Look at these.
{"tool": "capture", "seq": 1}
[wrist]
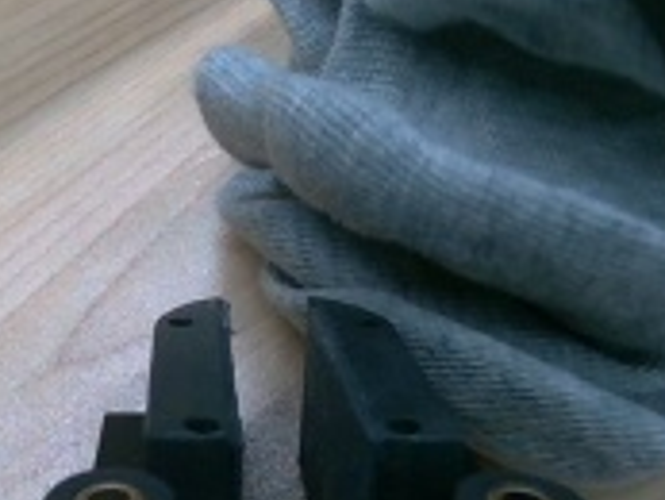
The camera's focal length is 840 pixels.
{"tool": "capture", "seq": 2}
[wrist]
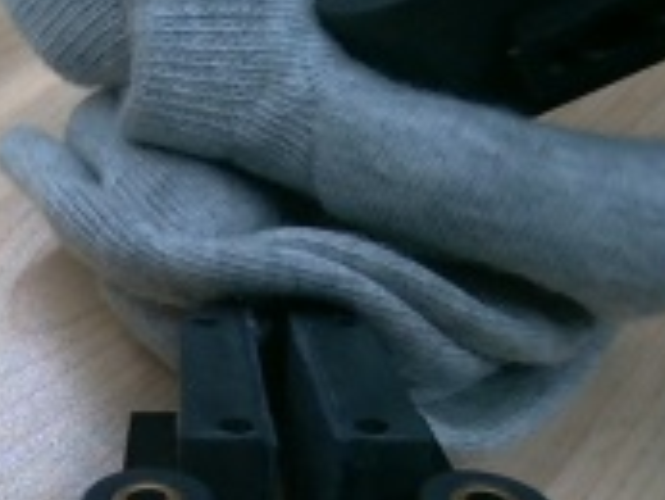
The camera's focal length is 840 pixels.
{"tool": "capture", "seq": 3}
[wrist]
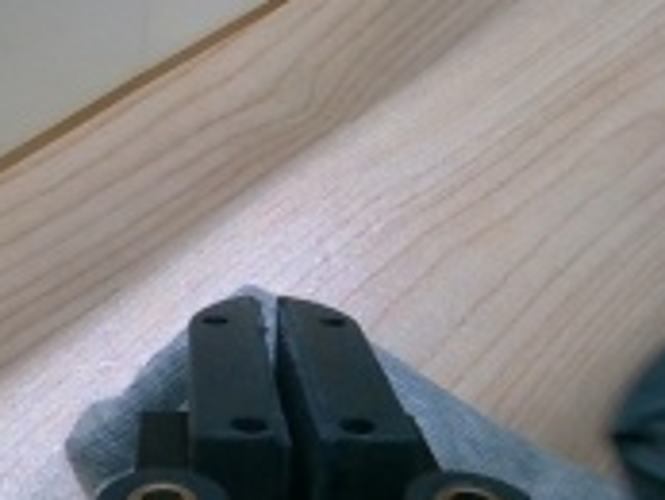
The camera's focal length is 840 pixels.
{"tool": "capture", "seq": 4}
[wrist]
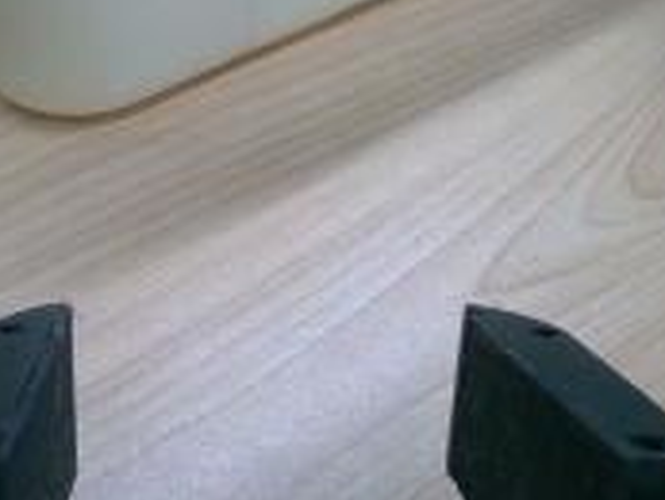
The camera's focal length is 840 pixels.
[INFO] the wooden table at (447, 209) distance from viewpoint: 18.0 centimetres
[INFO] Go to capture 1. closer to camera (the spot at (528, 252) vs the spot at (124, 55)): The spot at (528, 252)
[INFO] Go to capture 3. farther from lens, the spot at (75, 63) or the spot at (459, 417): The spot at (75, 63)
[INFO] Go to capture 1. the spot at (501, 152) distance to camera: 10.2 centimetres
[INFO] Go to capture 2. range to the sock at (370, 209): 8.8 centimetres
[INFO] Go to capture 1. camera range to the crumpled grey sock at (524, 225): 9.0 centimetres
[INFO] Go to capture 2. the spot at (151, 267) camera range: 8.9 centimetres
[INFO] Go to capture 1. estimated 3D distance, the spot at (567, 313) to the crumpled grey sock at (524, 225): 1.2 centimetres
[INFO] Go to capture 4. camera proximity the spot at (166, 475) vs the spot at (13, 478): The spot at (13, 478)
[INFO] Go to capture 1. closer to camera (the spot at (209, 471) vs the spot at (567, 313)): The spot at (209, 471)
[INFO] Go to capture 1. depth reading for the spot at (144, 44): 15.6 centimetres
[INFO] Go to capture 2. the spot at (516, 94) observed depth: 9.5 centimetres
